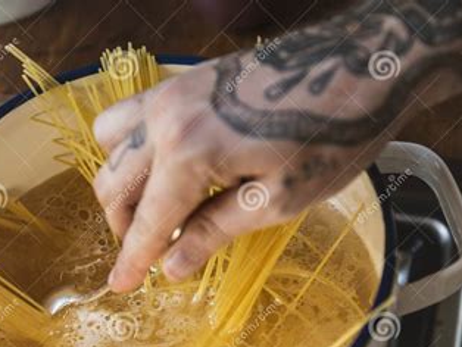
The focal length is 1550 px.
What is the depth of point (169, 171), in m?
0.725
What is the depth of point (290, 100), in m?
0.739
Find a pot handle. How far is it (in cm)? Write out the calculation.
Position in the image: (450, 212)
Opposite edges: (421, 146), (445, 297)
Span in the image = √((445 - 421)² + (297 - 146)²) = 153 px
Actual span ≈ 7.9 cm
Depth = focal length · actual span / span in the image = 1550 · 7.9 / 153 = 80.0 cm
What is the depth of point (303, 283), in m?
0.833
